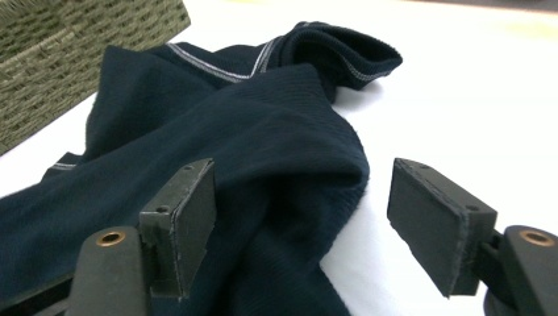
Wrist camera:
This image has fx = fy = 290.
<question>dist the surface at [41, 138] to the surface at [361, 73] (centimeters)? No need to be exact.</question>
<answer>35 centimeters</answer>
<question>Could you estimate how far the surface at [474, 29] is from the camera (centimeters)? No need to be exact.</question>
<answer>31 centimeters</answer>
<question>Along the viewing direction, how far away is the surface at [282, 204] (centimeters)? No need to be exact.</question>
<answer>15 centimeters</answer>
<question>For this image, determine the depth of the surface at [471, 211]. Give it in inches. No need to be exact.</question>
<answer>3 inches</answer>
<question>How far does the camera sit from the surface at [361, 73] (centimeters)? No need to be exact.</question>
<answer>24 centimeters</answer>
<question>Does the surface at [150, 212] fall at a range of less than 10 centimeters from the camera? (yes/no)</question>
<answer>yes</answer>
